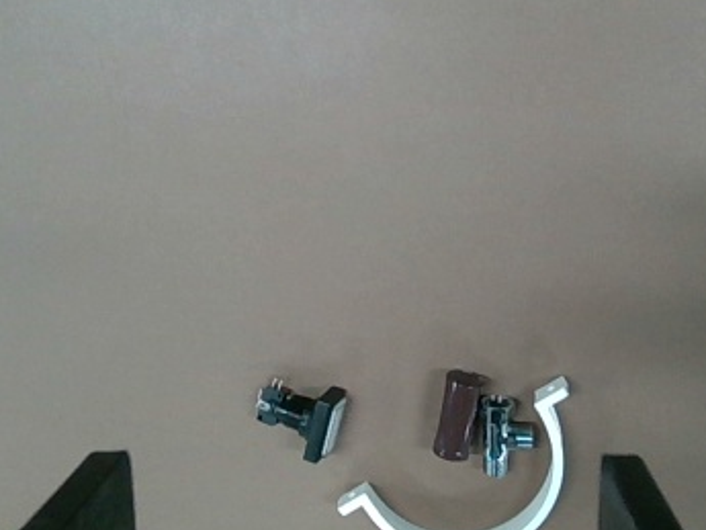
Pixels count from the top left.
In three-dimensional space, how far apart are the spot at [473, 91] and the spot at [37, 138]? Report lengths in cm. -> 33.7 centimetres
distance from camera to the spot at [473, 91]? Report lengths in cm. -> 56.0 centimetres
Find the depth of the spot at [702, 52]. Report lengths in cm. -> 52.7 centimetres
Need depth of the spot at [256, 436] from the camera. Report lengths in cm. -> 64.6 centimetres
Going by depth from the camera, is the spot at [37, 138] the nearer one relative to the spot at [549, 31]? -> Nope
Estimate depth: the spot at [129, 185]. Report lengths in cm. -> 62.0 centimetres
Distance of the spot at [702, 52] relative to the spot at [256, 436]? Report lengths in cm. -> 44.3 centimetres
